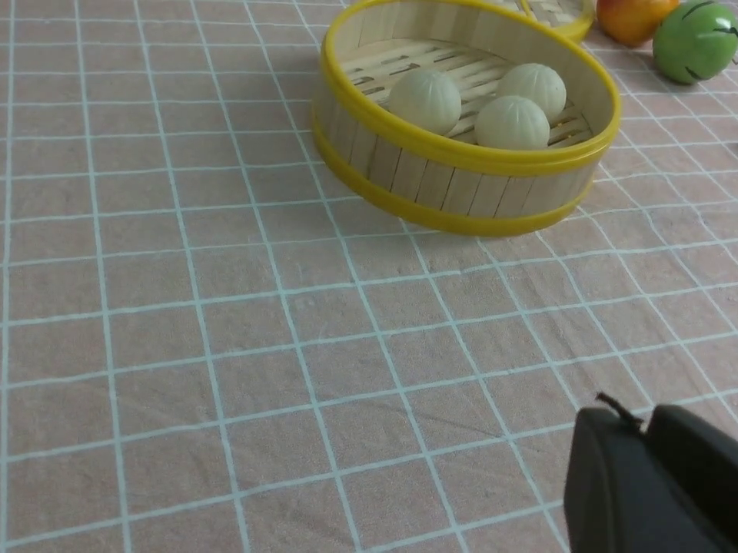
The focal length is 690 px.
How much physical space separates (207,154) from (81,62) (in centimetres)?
13.8

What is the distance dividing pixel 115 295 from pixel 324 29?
36.5cm

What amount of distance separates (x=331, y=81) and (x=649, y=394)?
11.10 inches

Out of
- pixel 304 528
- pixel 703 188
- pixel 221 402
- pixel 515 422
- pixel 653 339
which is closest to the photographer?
pixel 304 528

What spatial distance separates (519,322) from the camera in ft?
1.42

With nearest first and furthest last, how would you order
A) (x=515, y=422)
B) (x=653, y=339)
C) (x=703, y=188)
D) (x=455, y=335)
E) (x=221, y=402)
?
(x=221, y=402), (x=515, y=422), (x=455, y=335), (x=653, y=339), (x=703, y=188)

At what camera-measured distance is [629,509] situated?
0.289 ft

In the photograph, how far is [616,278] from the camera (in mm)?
482

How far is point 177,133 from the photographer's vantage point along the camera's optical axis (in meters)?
0.49

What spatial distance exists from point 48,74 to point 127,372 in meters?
0.28

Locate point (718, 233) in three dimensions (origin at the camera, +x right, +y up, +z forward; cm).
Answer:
(27.2, 3.4, 54.6)

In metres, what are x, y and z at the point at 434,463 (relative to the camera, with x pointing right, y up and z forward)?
(0.033, -0.095, 0.350)

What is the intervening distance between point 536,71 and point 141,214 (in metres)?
0.30

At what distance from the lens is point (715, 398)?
0.42 meters

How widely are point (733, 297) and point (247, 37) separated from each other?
43.9 cm

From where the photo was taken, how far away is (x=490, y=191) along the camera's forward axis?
17.86 inches

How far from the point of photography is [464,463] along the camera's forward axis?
354 millimetres

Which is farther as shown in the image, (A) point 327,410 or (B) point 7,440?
(A) point 327,410

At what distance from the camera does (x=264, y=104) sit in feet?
1.76

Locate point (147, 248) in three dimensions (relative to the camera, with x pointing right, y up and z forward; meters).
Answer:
(-0.131, 0.017, 0.411)

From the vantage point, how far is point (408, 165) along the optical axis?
0.45 m

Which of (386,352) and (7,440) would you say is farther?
(386,352)
